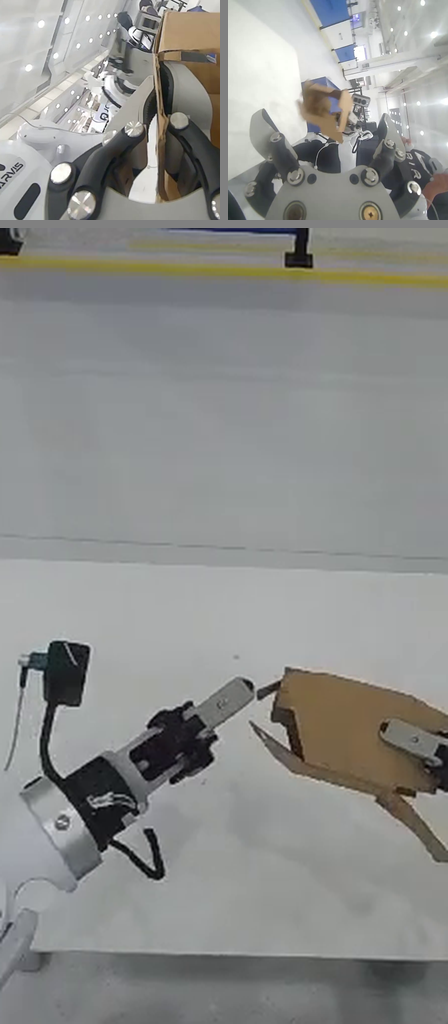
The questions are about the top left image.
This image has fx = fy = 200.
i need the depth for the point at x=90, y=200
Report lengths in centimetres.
about 6.6 cm
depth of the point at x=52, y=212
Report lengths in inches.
about 2.9 in
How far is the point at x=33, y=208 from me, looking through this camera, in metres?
about 0.389 m
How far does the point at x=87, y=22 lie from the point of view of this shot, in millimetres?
about 6641 mm
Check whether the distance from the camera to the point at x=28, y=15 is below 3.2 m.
no
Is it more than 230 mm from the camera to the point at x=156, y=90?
no
